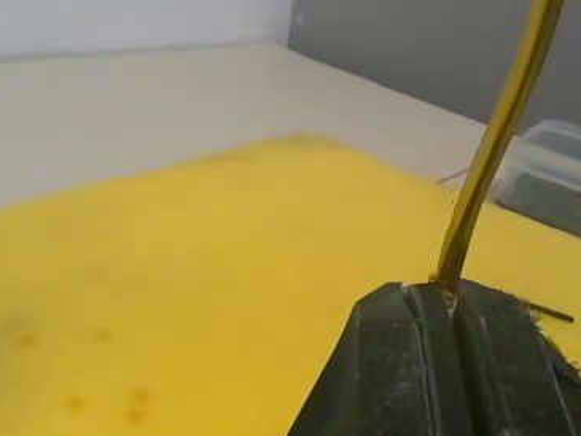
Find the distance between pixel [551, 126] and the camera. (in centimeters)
Seen from the camera, pixel [551, 126] lies at a depth of 55.1 centimeters.
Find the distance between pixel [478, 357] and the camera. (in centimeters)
Seen from the camera, pixel [478, 357] lies at a depth of 6.7 centimeters.
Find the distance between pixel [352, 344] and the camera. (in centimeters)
Seen from the camera, pixel [352, 344] lies at a depth of 6.9 centimeters.
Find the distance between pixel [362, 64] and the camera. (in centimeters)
Seen from the camera, pixel [362, 64] lies at a depth of 87.8 centimeters.
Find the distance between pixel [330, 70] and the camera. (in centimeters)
Seen from the camera, pixel [330, 70] lies at a depth of 82.6 centimeters.
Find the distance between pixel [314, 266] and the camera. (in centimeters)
Seen from the camera, pixel [314, 266] lies at a depth of 34.2 centimeters.
